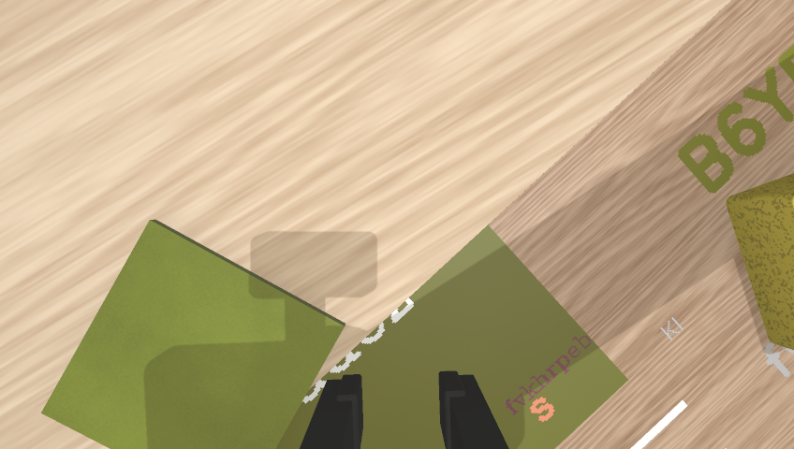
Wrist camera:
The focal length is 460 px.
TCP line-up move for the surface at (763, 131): 15.2 cm to the right, then 9.1 cm up
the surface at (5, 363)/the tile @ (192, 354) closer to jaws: The tile @ (192, 354)
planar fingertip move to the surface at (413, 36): 0.6 cm to the right, then 12.7 cm up
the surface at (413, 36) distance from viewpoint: 18.5 cm
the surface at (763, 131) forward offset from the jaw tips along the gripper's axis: 5.5 cm
